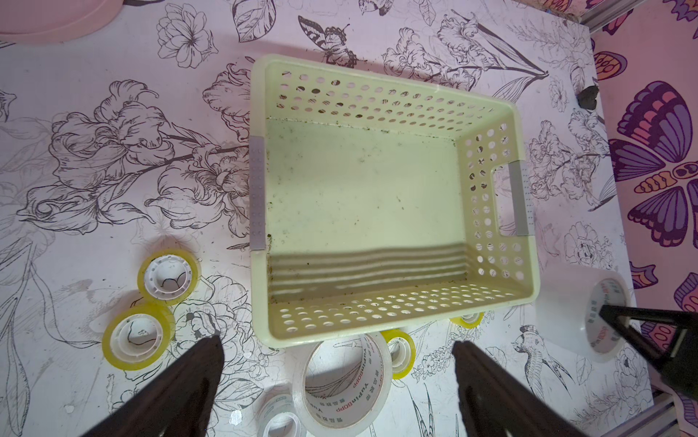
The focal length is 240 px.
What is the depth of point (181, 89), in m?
0.248
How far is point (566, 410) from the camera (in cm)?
37.3
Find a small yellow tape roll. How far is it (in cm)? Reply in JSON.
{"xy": [139, 334], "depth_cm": 21.6}
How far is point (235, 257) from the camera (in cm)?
24.8
